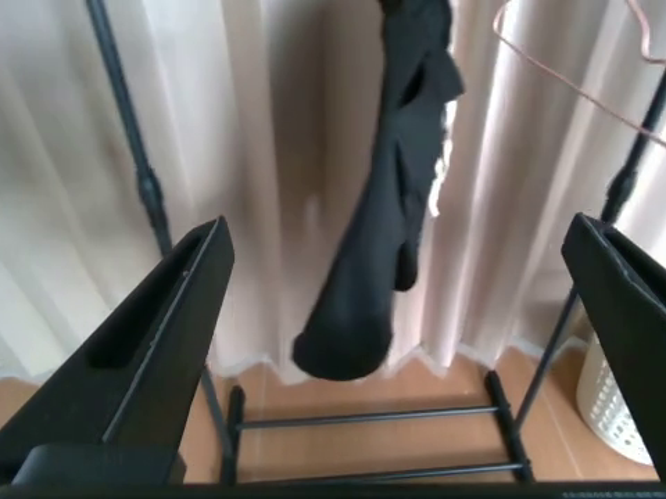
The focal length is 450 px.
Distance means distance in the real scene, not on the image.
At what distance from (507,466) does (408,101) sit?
1.093 m

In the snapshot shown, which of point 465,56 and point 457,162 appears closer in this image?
point 465,56

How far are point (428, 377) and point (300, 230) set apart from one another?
2.187ft

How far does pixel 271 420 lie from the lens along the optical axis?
1.301 m

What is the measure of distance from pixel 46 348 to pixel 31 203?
0.528m

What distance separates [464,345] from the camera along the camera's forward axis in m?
1.449

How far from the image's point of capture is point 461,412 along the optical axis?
1.291 meters

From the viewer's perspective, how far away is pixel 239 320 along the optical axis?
4.298 feet

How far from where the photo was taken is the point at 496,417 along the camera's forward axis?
4.204ft

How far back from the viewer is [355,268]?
48.9 cm

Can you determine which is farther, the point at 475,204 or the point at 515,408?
the point at 515,408

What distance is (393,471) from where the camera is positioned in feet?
3.842

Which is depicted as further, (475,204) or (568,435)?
(568,435)

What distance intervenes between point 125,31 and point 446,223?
76.3cm

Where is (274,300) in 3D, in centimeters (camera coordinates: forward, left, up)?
(121.4, 15.2, -13.3)

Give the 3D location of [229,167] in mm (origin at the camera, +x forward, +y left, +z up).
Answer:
(994, 218, 177)

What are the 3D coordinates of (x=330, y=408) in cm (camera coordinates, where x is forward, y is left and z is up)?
(133.4, 0.3, -46.4)

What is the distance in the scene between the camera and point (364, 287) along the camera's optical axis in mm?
506

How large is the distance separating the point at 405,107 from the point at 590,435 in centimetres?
124.4

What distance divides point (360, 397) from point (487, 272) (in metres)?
0.529

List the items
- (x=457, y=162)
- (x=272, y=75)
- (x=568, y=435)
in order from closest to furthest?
1. (x=272, y=75)
2. (x=457, y=162)
3. (x=568, y=435)

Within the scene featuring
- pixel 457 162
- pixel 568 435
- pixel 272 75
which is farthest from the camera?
pixel 568 435

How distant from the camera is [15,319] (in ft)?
4.160
